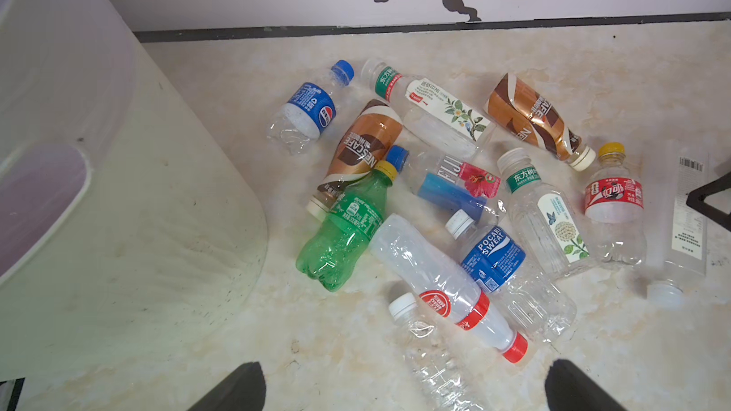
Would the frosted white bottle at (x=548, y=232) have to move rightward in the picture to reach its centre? No
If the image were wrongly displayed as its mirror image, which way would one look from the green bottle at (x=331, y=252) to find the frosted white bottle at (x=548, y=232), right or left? Left
